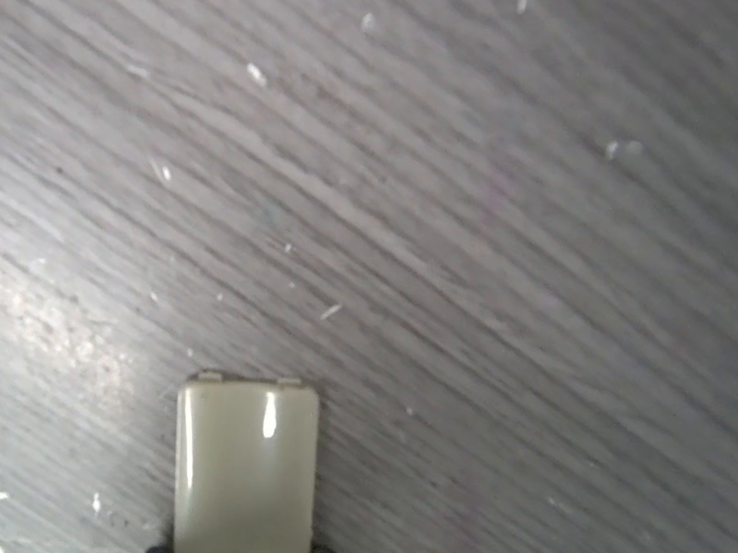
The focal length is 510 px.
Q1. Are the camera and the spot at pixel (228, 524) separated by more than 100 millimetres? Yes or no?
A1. no

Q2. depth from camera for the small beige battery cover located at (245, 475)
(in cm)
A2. 8.3 centimetres

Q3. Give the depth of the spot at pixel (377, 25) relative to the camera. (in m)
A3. 0.076 metres

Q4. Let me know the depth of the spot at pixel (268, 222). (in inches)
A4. 3.1 inches

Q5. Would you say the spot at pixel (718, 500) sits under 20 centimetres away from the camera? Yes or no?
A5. yes

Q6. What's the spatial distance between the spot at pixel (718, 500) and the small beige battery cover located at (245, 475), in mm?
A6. 82 millimetres

